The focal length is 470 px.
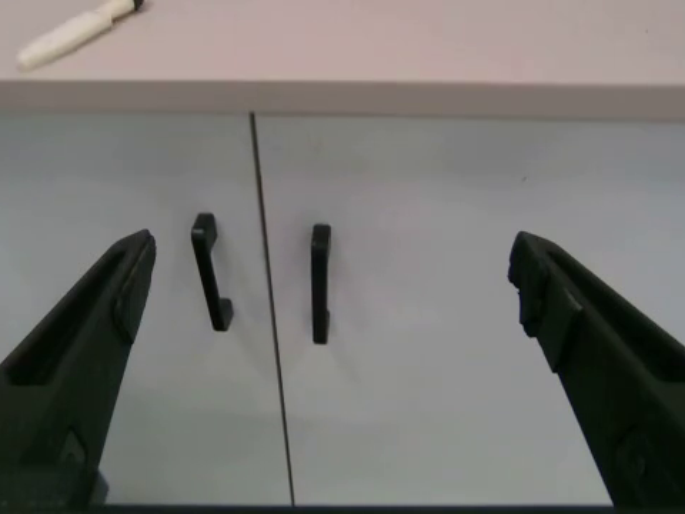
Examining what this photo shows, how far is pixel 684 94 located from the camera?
248mm

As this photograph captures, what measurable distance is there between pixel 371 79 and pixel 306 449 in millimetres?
402

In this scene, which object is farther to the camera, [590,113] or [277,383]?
[277,383]

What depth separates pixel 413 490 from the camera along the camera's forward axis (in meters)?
0.550

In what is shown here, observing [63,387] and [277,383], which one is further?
[277,383]

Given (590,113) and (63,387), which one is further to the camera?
(590,113)

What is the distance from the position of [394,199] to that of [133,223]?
179 millimetres

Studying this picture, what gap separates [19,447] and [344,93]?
22.2 cm

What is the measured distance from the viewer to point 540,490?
524 mm

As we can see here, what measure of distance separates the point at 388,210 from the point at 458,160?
5.2 centimetres

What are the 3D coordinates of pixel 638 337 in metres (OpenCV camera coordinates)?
(0.056, 0.015, 0.093)

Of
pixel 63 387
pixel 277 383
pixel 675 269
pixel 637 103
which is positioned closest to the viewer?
pixel 63 387

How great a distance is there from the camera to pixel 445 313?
1.164 ft

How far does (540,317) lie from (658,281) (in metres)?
0.265

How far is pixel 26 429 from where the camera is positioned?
0.203ft

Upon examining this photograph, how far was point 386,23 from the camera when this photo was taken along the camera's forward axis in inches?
13.03

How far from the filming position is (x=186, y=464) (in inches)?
21.78

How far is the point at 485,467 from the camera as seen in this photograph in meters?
0.500

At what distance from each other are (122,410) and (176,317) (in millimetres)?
186

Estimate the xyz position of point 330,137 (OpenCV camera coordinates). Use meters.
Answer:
(-0.008, -0.068, 0.268)

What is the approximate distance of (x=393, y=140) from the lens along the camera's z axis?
0.268 metres

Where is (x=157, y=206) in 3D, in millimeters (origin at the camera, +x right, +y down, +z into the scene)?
(-124, -34, 301)

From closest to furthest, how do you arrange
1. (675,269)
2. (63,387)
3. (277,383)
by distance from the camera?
(63,387)
(675,269)
(277,383)
